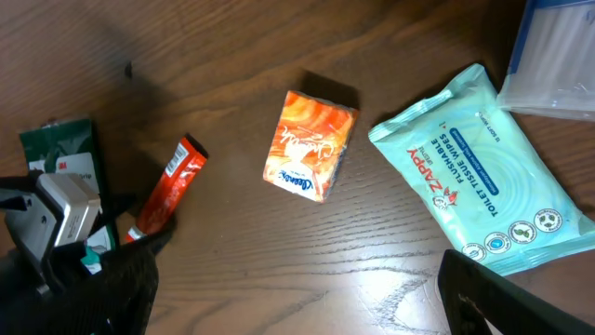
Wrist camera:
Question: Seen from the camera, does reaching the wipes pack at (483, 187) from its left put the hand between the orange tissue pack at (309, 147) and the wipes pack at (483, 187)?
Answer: Yes.

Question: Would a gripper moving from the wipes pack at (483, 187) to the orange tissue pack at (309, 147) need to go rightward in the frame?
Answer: No.

